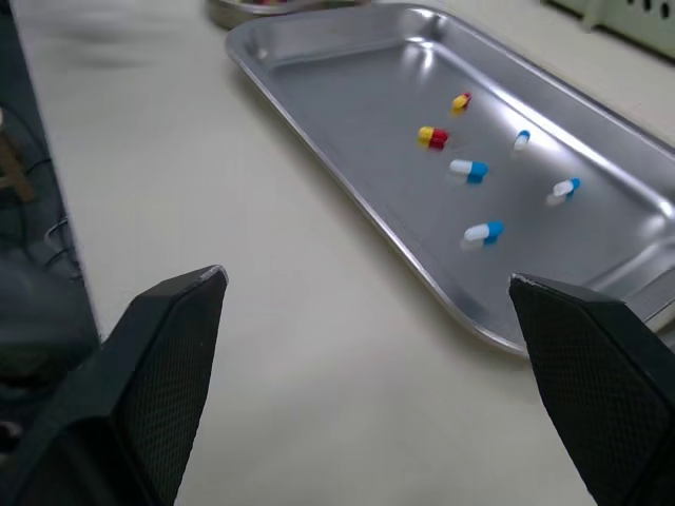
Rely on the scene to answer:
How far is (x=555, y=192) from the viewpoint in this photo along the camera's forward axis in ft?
0.820

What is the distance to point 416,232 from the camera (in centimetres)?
21.1

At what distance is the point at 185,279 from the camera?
0.274 feet

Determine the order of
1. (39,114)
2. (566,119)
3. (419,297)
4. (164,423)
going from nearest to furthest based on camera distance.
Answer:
1. (164,423)
2. (419,297)
3. (39,114)
4. (566,119)

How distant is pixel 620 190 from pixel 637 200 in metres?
0.012

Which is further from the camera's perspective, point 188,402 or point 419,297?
point 419,297

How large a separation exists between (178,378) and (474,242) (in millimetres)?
176

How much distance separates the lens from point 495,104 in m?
0.317

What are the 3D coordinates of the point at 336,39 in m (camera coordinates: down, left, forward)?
(-0.179, -0.001, 0.337)

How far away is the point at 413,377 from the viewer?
0.521ft

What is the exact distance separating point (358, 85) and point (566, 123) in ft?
0.512

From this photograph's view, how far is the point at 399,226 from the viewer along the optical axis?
7.50 inches

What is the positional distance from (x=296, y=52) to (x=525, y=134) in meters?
0.184

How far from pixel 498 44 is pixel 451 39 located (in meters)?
0.043

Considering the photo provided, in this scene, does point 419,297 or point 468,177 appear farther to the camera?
point 468,177

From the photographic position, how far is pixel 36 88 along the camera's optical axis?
0.871 feet

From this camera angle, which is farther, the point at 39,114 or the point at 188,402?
the point at 39,114

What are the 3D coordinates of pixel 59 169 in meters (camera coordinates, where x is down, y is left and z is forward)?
(-0.046, 0.147, 0.216)

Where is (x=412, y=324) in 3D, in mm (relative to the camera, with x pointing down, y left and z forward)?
(29, -33, 175)

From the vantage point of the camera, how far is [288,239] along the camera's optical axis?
7.87 inches

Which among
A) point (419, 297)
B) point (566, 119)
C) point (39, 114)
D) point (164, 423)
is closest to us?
point (164, 423)

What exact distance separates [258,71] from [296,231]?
0.129m

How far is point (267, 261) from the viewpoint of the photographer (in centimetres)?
18.9
